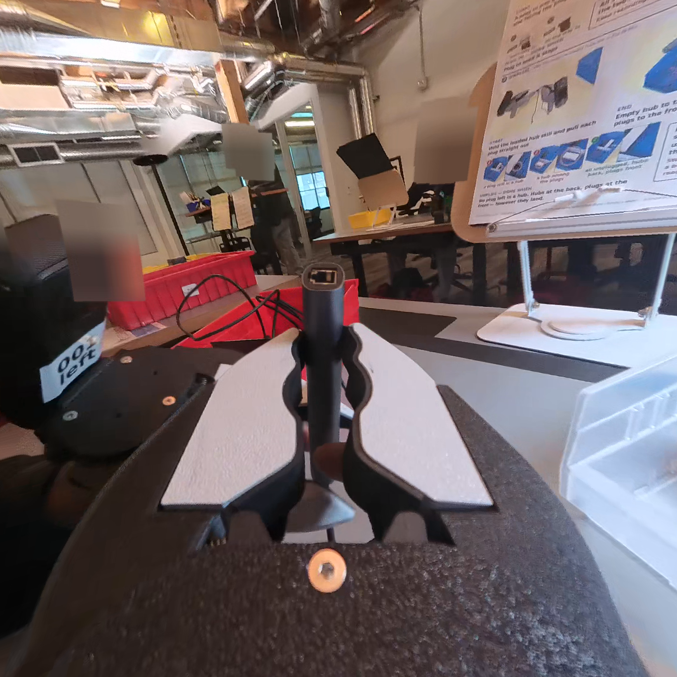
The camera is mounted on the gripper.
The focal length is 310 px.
Pixel <605, 67> closer than the hub at <319, 301>? Answer: Nope.
In the actual world, the hub at <319, 301> is how far from pixel <100, 108>, in m? Digits only. Answer: 6.455
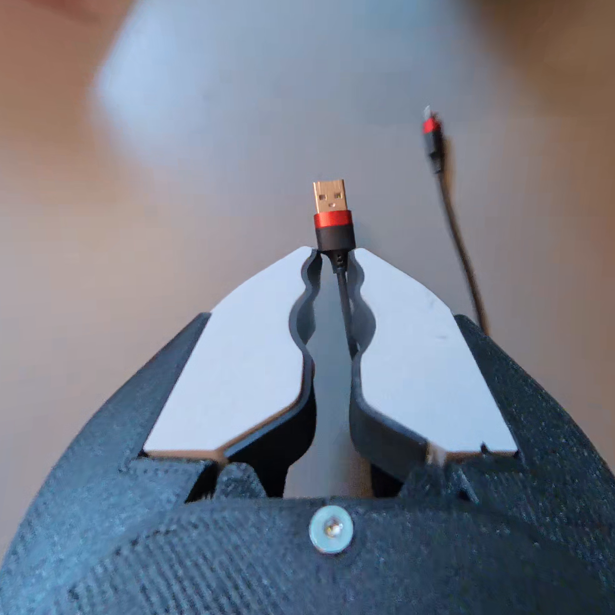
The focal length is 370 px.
Pixel <117, 295> closer than pixel <469, 459>? Answer: Nope.
In the actual world, pixel <270, 285> is how far from pixel <231, 286>, in m? Digits only. Answer: 0.069
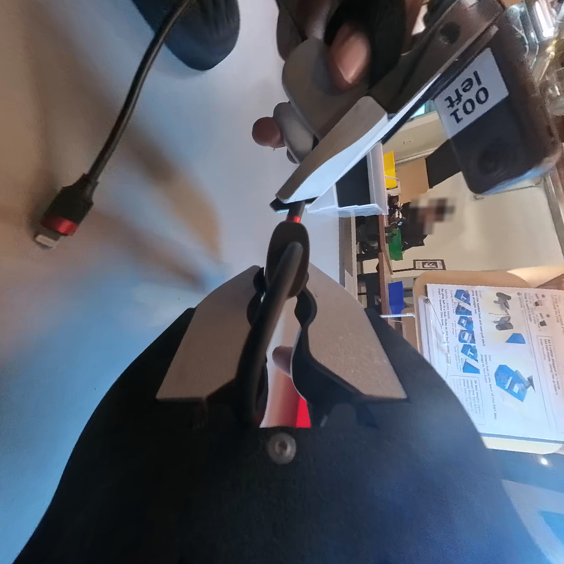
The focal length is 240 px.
The hub at <287, 244> closer than the printed instruction sheet at <488, 351>? Answer: Yep.
In the actual world, pixel <10, 418> is how far from the hub at <287, 244>, in m? Digits only. Answer: 0.118
